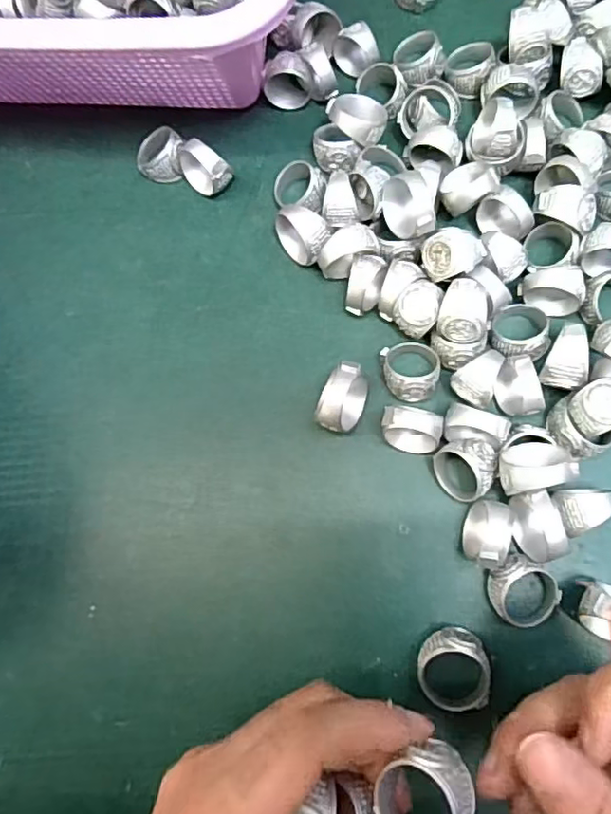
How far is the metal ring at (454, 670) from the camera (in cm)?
22.2
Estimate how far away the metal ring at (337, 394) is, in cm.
24.7
